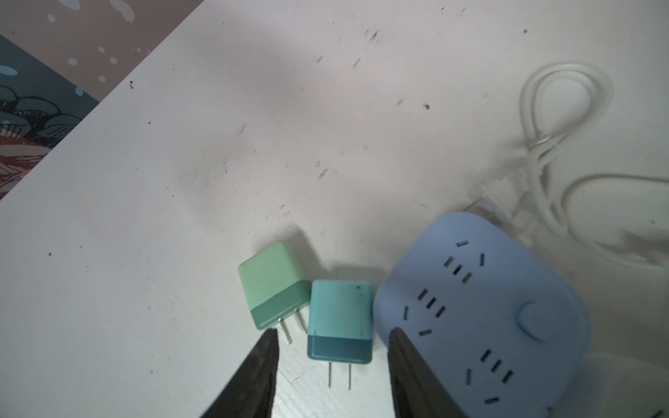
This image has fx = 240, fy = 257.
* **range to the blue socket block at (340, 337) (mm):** 145
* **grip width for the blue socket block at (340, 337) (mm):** 40
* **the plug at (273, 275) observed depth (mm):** 162
